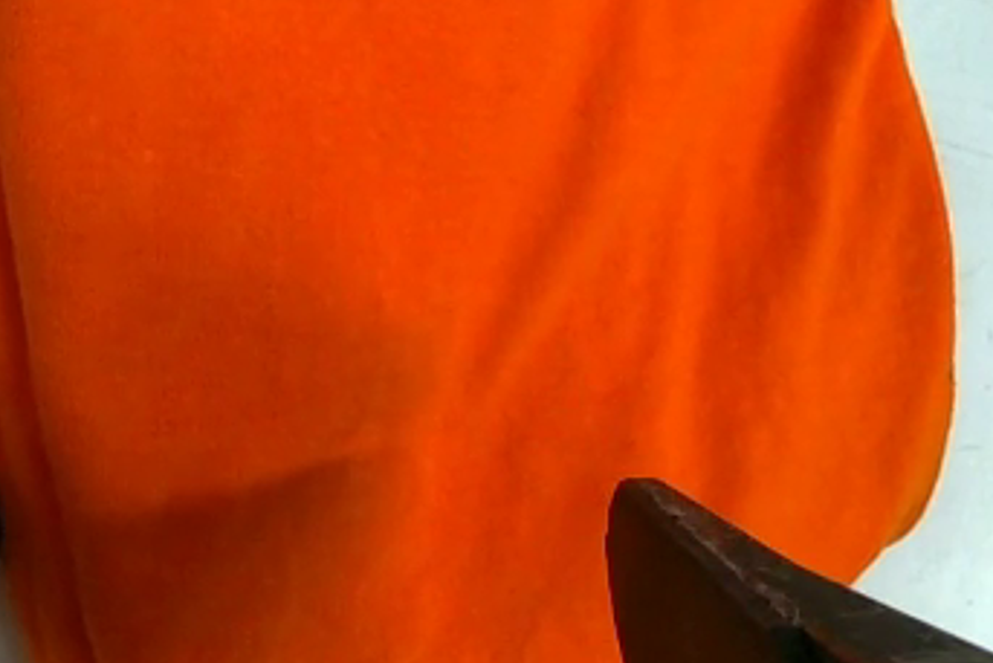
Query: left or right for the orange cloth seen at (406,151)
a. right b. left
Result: a
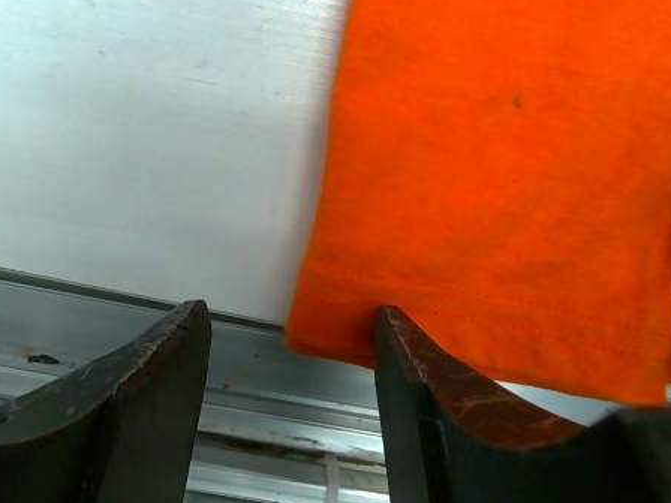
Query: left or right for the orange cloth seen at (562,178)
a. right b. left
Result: a
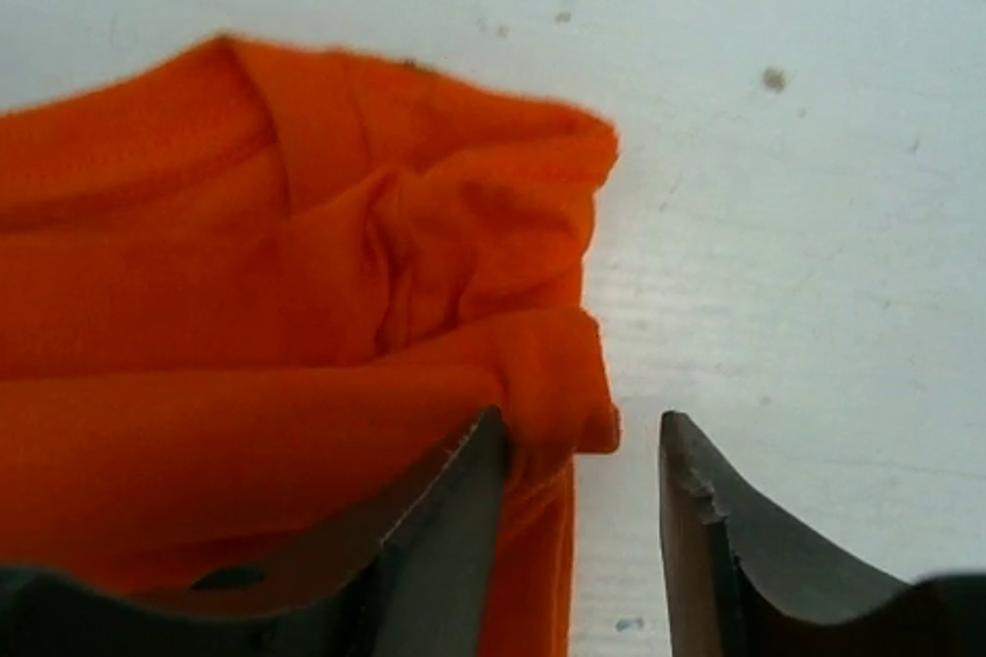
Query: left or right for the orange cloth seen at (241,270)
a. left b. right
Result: a
